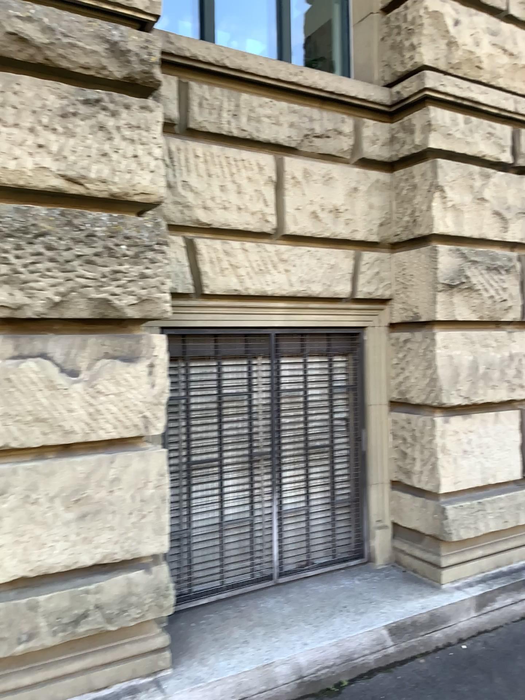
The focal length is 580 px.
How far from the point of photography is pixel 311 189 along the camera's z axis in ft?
11.4

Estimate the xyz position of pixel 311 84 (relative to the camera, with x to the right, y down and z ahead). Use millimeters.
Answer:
(297, -1519, 3428)

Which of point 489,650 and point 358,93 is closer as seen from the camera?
point 489,650

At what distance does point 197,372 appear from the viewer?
333 centimetres

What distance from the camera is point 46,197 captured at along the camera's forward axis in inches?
95.8

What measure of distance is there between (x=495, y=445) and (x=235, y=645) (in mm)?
1975

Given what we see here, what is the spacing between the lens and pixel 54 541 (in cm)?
229

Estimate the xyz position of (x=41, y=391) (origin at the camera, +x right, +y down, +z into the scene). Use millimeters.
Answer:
(-867, 192, 2287)

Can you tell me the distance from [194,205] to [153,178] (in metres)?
0.54

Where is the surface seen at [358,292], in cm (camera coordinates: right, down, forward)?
(60, -31, 360)

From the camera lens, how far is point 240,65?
10.4 ft

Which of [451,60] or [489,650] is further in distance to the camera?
[451,60]

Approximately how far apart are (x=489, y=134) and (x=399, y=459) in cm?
219

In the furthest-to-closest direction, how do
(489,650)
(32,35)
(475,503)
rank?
(475,503) > (489,650) > (32,35)

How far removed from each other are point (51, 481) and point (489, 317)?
2669mm

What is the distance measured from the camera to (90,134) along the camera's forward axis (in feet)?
7.86

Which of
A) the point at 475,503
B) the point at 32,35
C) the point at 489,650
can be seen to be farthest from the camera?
the point at 475,503

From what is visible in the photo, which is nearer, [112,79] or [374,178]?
[112,79]

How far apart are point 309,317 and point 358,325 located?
1.32 feet

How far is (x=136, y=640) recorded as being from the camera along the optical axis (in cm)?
253

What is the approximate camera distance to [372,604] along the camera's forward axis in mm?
3201

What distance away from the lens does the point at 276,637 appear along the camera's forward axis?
288cm

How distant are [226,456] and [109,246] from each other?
5.16 ft
